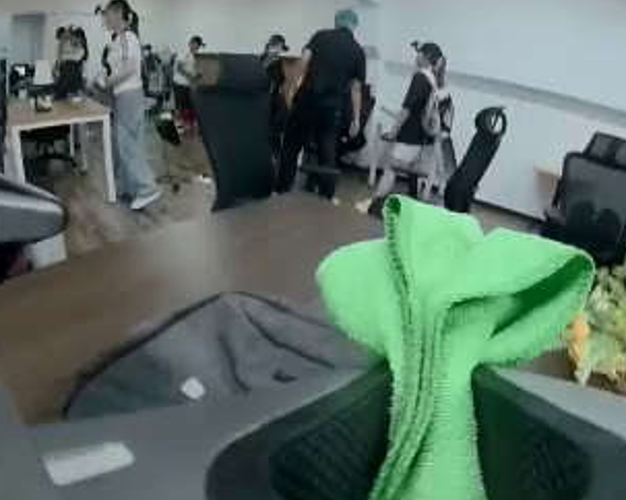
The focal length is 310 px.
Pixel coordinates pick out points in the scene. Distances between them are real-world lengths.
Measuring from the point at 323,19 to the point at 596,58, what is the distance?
334.8cm

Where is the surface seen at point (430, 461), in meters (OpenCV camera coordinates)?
(0.031, 0.068, 0.085)

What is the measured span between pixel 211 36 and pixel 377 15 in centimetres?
340.5

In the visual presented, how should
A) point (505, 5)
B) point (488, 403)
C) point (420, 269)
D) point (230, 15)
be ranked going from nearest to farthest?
point (488, 403)
point (420, 269)
point (505, 5)
point (230, 15)

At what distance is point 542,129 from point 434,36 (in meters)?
1.594

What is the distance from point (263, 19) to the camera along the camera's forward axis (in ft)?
13.720

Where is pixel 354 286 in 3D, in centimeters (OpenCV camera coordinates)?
(1.5, 1.4, 12.0)

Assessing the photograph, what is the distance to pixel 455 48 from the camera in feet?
8.730

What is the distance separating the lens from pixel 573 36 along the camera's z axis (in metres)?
1.792

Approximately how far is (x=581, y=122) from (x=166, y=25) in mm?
7480

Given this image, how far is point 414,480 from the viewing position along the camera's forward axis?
87 millimetres

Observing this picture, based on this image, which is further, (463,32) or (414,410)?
(463,32)

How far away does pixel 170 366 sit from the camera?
0.346 m

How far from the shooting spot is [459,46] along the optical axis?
262.3cm

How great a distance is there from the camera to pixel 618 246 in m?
1.098

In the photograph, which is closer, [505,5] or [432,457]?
[432,457]

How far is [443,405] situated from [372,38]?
12.822 ft

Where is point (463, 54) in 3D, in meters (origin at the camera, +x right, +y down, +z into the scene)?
(1.456, -2.087, 2.630)

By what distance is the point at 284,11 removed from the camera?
3.907m

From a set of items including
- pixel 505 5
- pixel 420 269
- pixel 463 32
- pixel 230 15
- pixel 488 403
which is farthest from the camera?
pixel 230 15

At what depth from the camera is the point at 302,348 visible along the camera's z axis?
35.9 cm

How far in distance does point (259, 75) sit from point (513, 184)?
274.8 centimetres

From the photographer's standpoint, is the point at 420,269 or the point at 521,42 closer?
the point at 420,269
